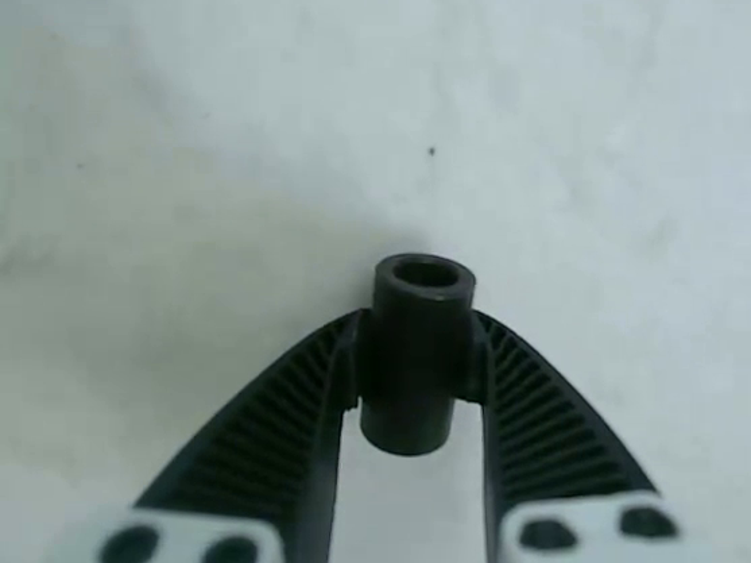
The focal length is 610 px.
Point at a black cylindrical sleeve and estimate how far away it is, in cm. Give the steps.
Pixel: (418, 385)
Edges: (405, 453), (429, 255)
Span in pixels = sqrt((429 - 405)^2 + (453 - 255)^2) = 199 px
True span ≈ 4.0 cm
Depth = focal length * true span / span in pixels = 610 * 4.0 / 199 = 12.3 cm
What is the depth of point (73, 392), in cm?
13.1
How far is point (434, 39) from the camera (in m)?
0.110
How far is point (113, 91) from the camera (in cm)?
11.3
